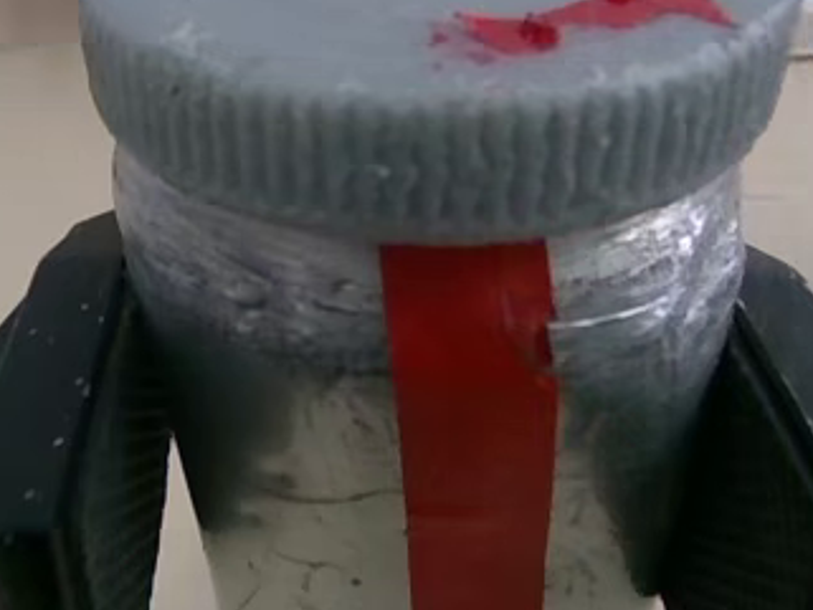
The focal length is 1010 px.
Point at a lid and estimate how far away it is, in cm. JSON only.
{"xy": [487, 31], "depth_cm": 5.7}
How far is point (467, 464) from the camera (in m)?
0.06
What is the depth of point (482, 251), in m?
0.06
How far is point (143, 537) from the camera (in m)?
0.07
